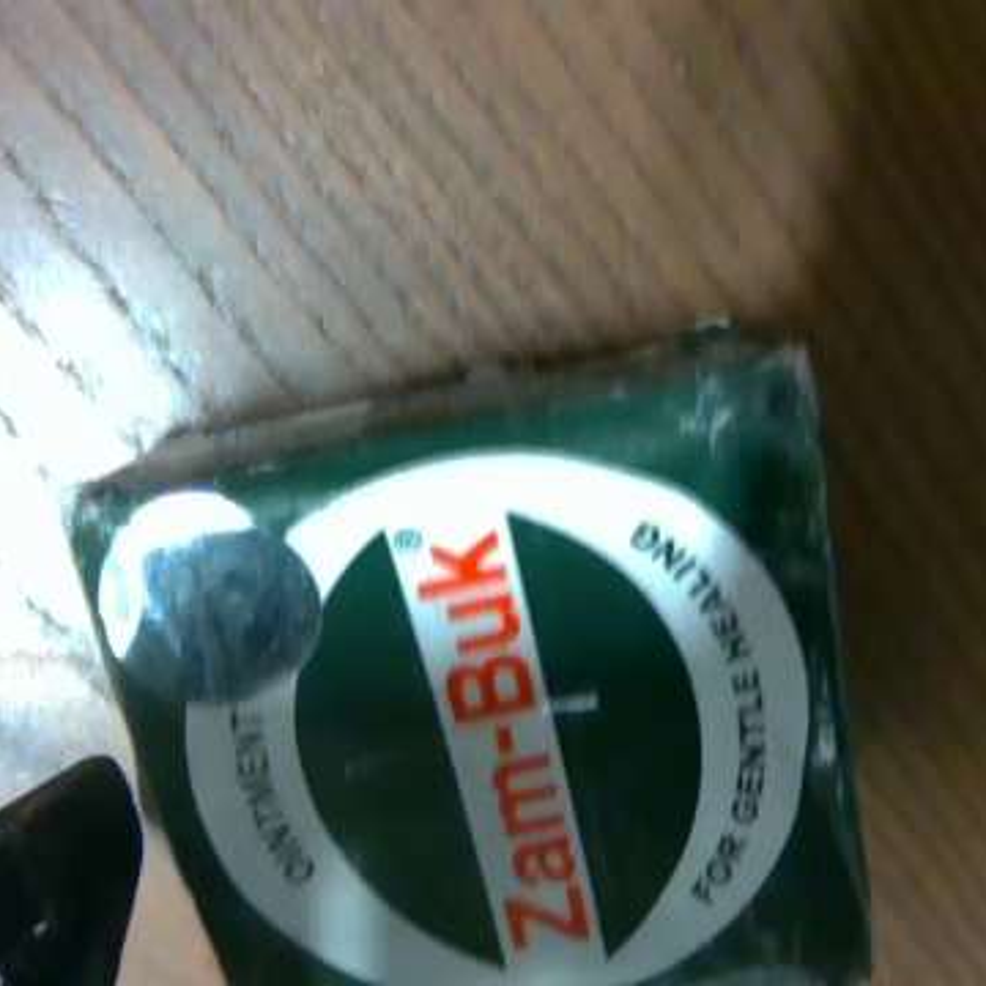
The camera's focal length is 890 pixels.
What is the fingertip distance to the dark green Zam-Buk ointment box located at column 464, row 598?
Close to 0.034 m.
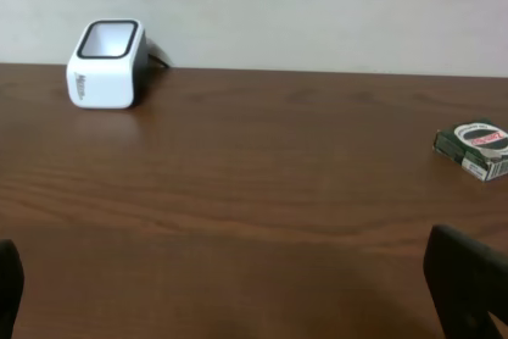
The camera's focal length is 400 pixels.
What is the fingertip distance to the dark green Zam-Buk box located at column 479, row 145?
Close to 0.393 m.
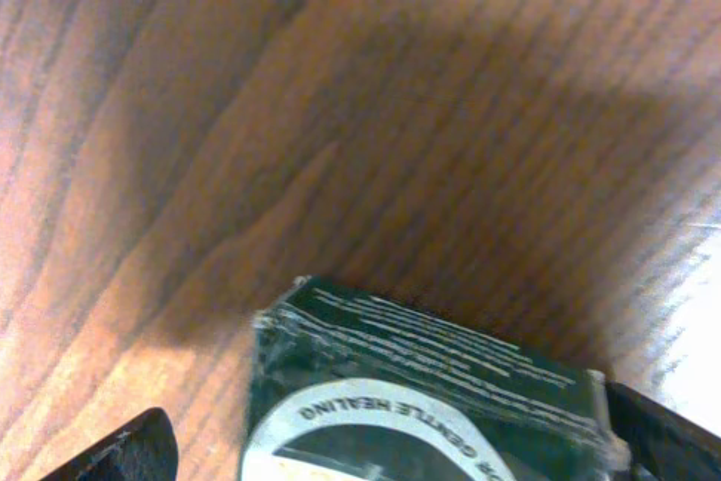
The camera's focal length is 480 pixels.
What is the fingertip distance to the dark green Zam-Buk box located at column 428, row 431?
Close to 0.019 m.
